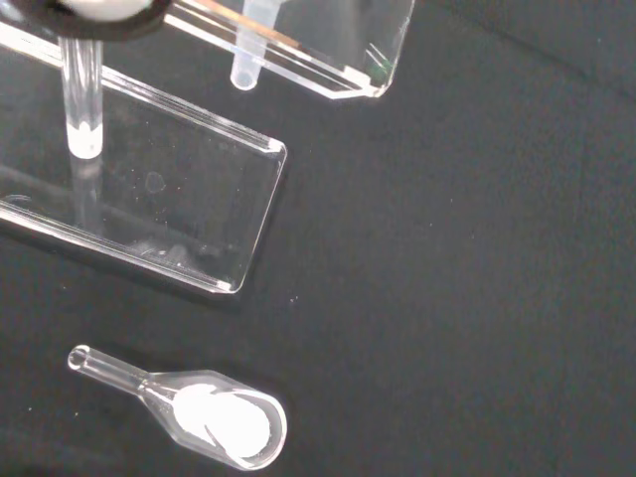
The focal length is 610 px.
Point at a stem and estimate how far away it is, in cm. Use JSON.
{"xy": [104, 368], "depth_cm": 28.7}
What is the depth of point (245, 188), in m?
0.34
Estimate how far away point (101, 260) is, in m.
0.30
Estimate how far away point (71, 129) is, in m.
0.29
